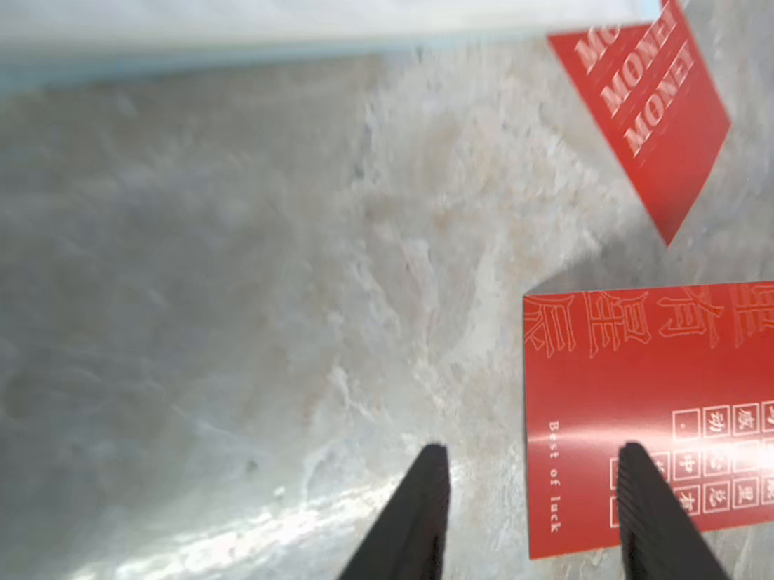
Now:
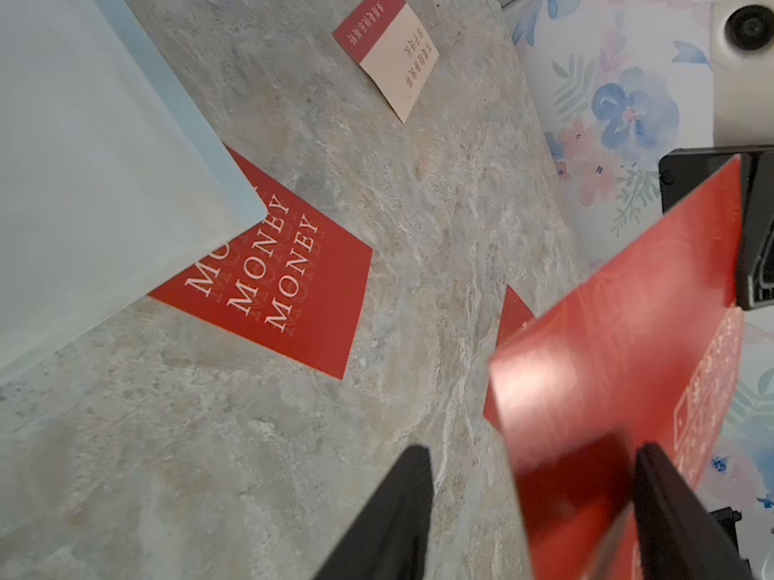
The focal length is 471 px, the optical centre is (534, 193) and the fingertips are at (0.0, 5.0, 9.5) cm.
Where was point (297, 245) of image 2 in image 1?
[671, 71]
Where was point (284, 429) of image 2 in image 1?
[608, 261]
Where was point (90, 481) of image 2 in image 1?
[457, 192]
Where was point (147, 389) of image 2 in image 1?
[519, 133]
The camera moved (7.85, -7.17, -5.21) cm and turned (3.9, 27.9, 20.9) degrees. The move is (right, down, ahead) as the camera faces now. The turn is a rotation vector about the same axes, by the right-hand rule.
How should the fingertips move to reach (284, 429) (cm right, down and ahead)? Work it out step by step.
In image 1: (608, 261)
Lens distortion: small, but non-square pixels can throw off triangulation
Depth by eye ≈ 25.3 cm
Right of the camera ≈ -13.4 cm
Down from the camera ≈ 11.9 cm
Offset = (right, down, depth) − fingertips = (-13.4, 11.9, 25.3) − (0.0, 5.0, 9.5) = (-13.4, 6.9, 15.8) cm
Between the fingers? no
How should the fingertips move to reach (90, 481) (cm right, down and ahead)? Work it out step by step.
In image 1: (457, 192)
Lens distortion: small, but non-square pixels can throw off triangulation
Depth by eye ≈ 18.1 cm
Right of the camera ≈ -17.2 cm
Down from the camera ≈ 10.4 cm
Offset = (right, down, depth) − fingertips = (-17.2, 10.4, 18.1) − (0.0, 5.0, 9.5) = (-17.2, 5.4, 8.6) cm
Between the fingers? no
